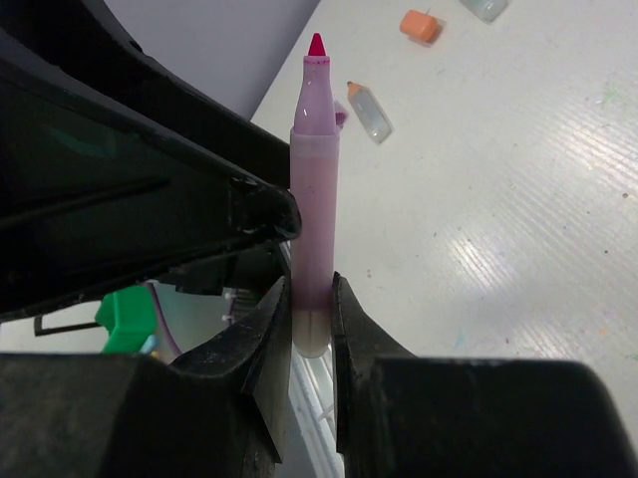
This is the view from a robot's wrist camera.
If you measured from the camera, how much farther would the orange pen cap seen at (422, 26) be than the pink pen seen at (313, 199) in meters? Just the number. 0.277
Depth-wise, which is further back, pixel (273, 360) or pixel (451, 19)? pixel (451, 19)
Verify: pixel (122, 123) has smaller depth from the camera than pixel (404, 110). Reply YES or NO. YES
